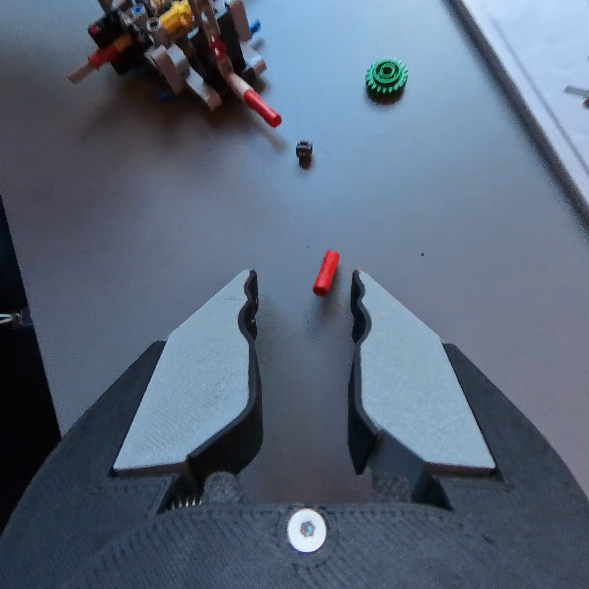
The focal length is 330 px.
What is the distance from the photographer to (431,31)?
0.604ft

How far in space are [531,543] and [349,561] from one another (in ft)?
0.10

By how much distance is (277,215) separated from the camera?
0.17 m

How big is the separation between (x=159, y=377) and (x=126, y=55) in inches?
8.17

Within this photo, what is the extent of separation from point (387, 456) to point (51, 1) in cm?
34.0

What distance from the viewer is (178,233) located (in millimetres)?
180

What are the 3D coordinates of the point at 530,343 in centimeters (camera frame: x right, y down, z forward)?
(10.4, 2.2, 14.0)

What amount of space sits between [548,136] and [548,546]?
0.583ft

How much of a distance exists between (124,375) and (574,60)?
24.0 centimetres

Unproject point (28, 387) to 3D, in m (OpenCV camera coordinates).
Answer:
(-0.180, 0.064, 0.226)

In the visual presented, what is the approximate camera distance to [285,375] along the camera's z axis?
0.15 meters

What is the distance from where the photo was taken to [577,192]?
14.8cm

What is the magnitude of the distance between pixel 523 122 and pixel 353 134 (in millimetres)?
84

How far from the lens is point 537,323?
14.1 cm

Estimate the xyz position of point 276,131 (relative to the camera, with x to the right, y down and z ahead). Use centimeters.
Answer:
(-1.0, -8.9, 18.5)

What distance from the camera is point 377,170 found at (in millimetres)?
170

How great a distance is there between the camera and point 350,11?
0.20 m
